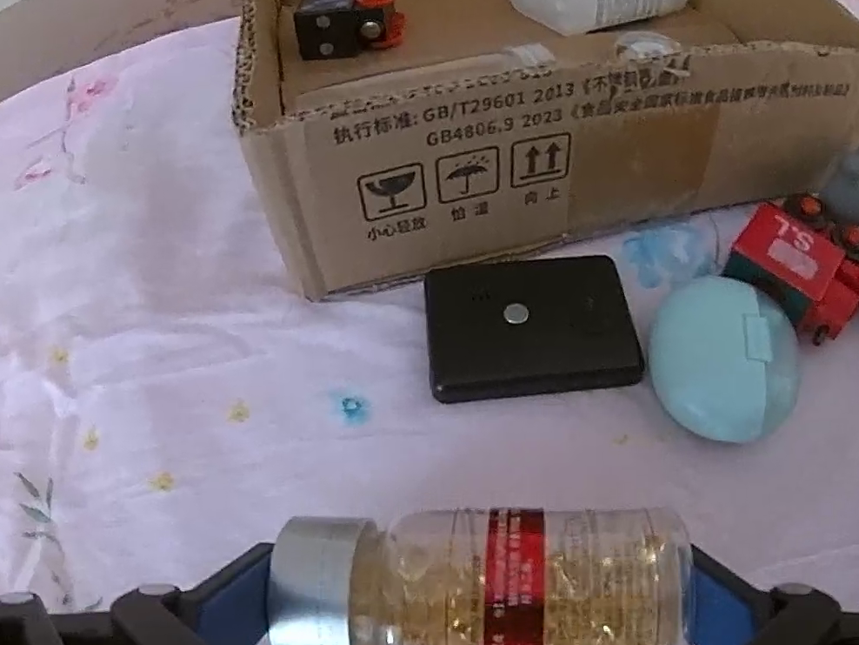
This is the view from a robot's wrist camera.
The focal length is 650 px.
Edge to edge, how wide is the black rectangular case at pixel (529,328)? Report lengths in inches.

Approximately 2.6 in.

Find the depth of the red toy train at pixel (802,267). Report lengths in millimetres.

Approximately 197 mm.

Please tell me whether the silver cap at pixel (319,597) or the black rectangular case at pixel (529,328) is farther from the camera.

The black rectangular case.

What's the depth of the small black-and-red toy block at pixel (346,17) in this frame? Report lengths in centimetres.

Approximately 26.9 cm.

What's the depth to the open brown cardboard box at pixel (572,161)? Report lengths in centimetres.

Approximately 20.0 cm.

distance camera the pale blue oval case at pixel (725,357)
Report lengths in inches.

Approximately 7.3 in.

